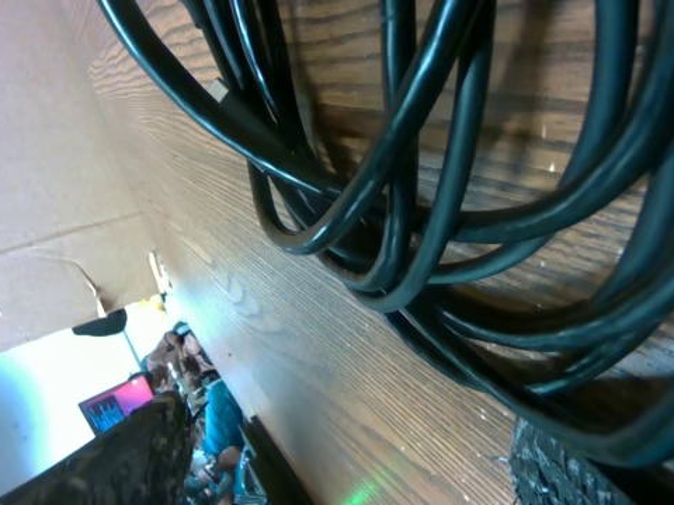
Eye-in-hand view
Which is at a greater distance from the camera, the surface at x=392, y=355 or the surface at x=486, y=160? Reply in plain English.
My answer is the surface at x=392, y=355.
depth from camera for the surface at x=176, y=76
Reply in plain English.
I'd say 8.4 cm.
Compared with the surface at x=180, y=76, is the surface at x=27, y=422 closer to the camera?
no
